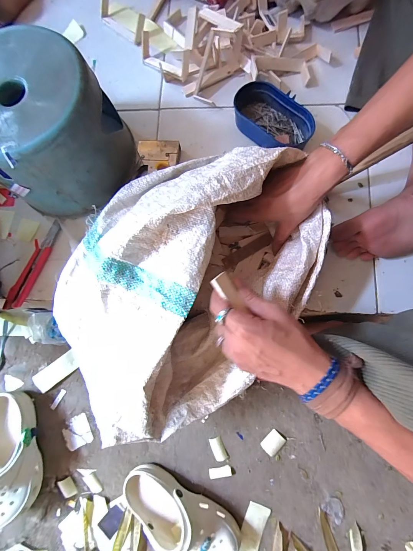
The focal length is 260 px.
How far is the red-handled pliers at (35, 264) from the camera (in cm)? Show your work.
Edges: (57, 220), (9, 309)
Physical size across the line of sight ≈ 19.0 cm
Apparent size = √((57 − 9)² + (309 − 220)²) = 101 px
Depth = focal length × physical size ÷ apparent size = 260 × 19.0 ÷ 101 = 48.9 cm
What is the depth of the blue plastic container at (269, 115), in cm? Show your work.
Edges: (235, 120), (315, 120)
Physical size across the line of sight ≈ 14.9 cm
Apparent size = 315 − 235 = 80 px
Depth = focal length × physical size ÷ apparent size = 260 × 14.9 ÷ 80 = 48.4 cm
